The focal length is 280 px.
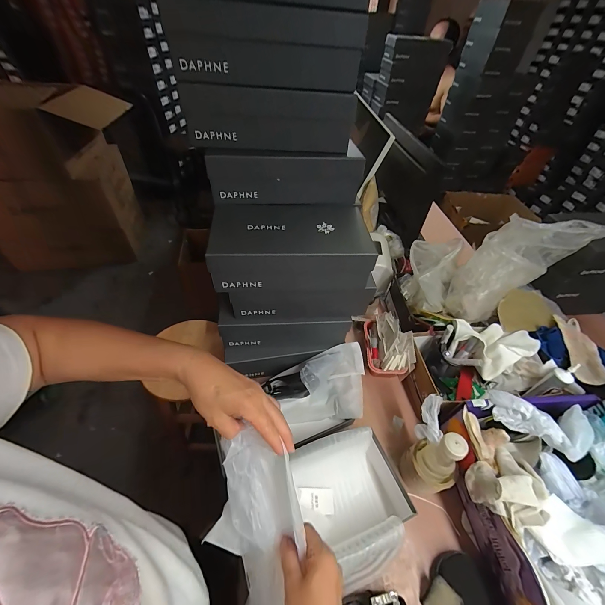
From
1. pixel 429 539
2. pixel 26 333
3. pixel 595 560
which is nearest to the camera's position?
pixel 26 333

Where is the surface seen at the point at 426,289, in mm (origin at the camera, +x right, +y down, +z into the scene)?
(323, -33, 735)

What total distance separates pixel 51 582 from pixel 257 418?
0.607 ft

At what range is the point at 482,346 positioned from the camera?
652 millimetres

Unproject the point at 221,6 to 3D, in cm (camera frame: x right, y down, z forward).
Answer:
(-13.4, -49.1, 46.7)

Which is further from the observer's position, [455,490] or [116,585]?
[455,490]

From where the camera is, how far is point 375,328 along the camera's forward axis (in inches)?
30.96

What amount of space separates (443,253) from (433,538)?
0.652 m

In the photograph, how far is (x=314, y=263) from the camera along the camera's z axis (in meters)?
0.510

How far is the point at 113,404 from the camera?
4.387 ft

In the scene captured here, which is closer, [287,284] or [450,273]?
[287,284]

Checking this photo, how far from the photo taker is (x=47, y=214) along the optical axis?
147.0cm

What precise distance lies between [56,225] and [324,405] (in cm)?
175.7

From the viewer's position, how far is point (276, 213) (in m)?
0.557

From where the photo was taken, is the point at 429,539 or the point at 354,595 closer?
the point at 354,595

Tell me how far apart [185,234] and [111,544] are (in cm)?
166.2

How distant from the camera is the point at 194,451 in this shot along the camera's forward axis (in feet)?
3.740

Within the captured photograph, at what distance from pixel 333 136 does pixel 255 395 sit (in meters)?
0.543

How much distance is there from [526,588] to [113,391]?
155.9 centimetres

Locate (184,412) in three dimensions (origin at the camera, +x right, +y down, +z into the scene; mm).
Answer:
(-416, 387, 990)

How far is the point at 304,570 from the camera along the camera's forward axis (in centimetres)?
32.2

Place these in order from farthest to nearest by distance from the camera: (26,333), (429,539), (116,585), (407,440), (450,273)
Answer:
(450,273) > (407,440) > (429,539) > (26,333) > (116,585)

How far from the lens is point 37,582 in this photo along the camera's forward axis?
0.181 metres
